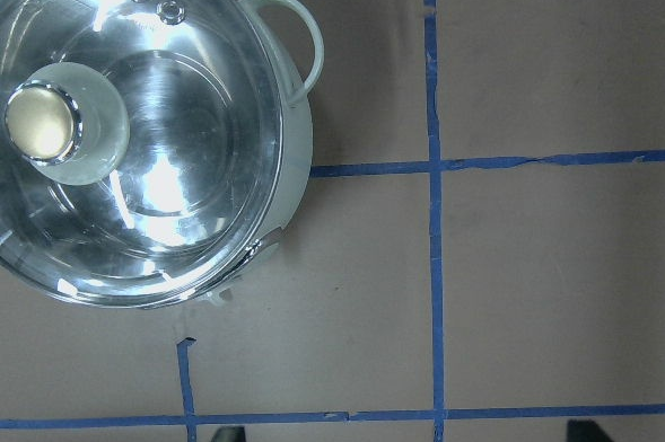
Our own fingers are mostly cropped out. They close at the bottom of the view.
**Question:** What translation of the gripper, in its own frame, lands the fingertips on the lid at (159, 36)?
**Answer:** 0.154 m left, 0.180 m up, 0.225 m forward

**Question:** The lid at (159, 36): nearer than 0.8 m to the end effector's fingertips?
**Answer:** yep

